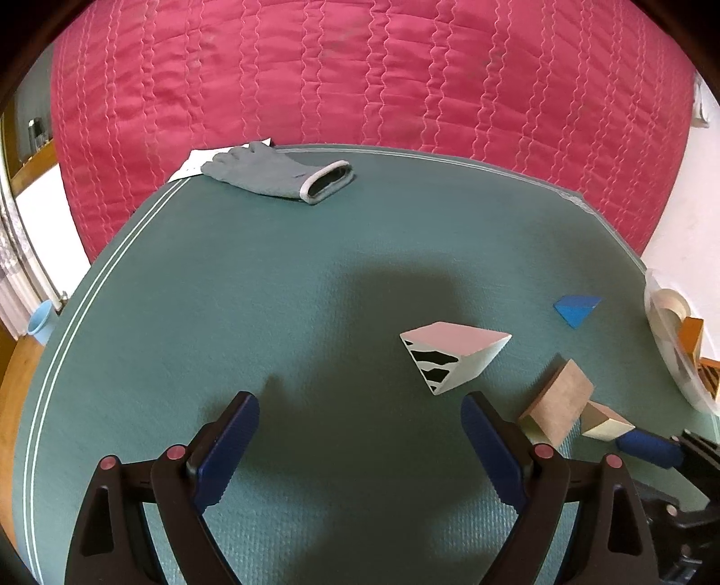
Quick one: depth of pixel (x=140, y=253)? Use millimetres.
The depth is 192 mm.
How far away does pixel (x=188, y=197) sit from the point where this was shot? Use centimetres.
Around 25.8 cm.
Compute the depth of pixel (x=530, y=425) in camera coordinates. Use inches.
Roughly 4.5 in from the viewpoint.
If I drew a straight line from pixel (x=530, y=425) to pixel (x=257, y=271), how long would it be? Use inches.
Around 7.7 in, point to point.
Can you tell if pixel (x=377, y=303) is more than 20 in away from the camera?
No.
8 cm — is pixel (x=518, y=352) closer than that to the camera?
No.
